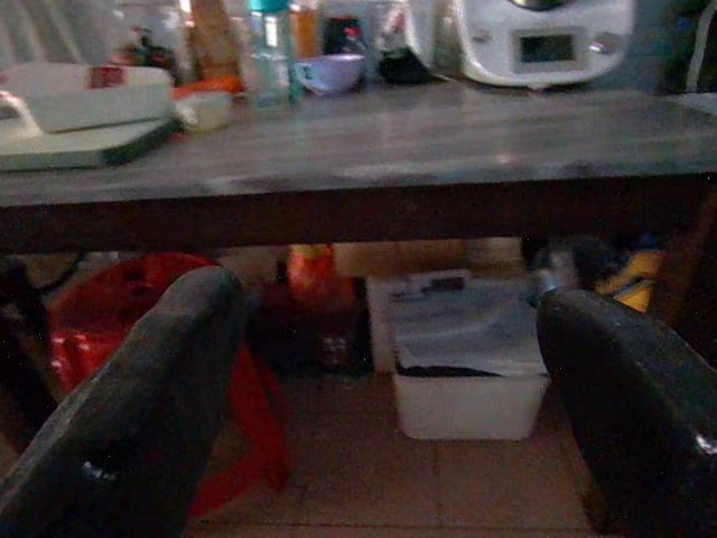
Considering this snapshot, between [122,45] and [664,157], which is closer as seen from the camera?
[664,157]

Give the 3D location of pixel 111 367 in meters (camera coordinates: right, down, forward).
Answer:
(-0.036, 0.014, 0.066)

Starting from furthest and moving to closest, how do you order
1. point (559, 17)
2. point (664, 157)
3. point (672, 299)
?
point (559, 17) → point (672, 299) → point (664, 157)

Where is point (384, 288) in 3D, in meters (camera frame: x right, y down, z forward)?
(0.052, 0.043, 1.060)

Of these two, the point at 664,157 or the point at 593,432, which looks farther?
the point at 664,157

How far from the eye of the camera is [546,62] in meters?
0.756

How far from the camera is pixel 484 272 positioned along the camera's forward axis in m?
1.048

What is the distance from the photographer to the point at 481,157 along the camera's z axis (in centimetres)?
46.6

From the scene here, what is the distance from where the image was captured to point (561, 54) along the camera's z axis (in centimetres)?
75.5

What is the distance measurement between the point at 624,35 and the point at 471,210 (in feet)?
1.732

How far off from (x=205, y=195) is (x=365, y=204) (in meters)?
0.164

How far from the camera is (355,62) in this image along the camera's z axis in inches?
34.44

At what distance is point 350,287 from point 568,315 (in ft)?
3.396

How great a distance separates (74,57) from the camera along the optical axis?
3.331 feet

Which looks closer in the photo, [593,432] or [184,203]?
[593,432]

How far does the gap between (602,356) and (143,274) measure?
884mm

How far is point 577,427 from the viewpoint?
0.086 meters

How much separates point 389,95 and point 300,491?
0.801 m

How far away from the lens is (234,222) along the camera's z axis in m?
0.488

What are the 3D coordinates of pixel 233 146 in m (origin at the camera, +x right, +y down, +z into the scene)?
(-0.163, -0.157, 0.578)

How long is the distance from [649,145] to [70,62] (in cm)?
114.4

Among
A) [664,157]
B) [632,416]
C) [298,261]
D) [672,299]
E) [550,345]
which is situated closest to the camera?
[632,416]

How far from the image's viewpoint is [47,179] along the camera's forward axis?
0.506 metres
